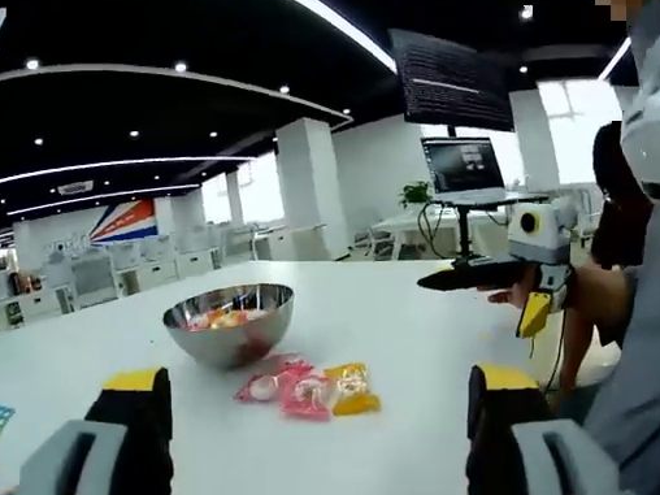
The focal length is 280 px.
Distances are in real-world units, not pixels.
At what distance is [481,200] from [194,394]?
2.697 feet

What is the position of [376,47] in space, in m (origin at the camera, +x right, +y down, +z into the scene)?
(0.500, -2.065, 2.264)

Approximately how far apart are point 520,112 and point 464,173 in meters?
4.193

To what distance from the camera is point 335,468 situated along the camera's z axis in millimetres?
170

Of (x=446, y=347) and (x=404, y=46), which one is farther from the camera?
(x=404, y=46)

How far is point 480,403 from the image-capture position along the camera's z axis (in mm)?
73

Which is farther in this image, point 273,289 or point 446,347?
point 273,289

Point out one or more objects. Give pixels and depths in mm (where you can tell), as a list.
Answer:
- white table (415, 352): 336 mm
- bowl (229, 325)

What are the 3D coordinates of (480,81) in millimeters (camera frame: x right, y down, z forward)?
(608, -656, 826)

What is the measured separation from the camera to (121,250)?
180.2cm

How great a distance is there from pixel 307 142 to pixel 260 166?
5.913ft

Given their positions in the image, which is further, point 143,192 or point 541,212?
point 143,192

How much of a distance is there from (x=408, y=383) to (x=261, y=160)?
6059 millimetres

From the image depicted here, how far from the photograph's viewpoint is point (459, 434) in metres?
0.179

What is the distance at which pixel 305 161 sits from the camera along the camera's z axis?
4.457 meters

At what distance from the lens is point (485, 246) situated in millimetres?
2034

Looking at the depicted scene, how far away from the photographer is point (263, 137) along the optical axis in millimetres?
5296

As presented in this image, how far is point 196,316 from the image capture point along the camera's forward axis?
0.389 metres
